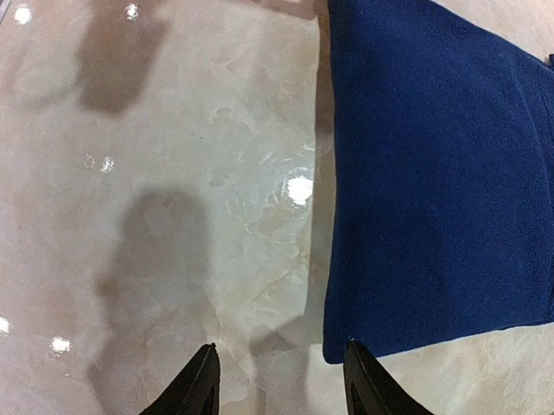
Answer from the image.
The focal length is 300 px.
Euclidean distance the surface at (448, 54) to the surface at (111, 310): 21.4 centimetres
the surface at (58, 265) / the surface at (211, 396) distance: 9.7 centimetres
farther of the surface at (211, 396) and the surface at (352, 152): the surface at (352, 152)
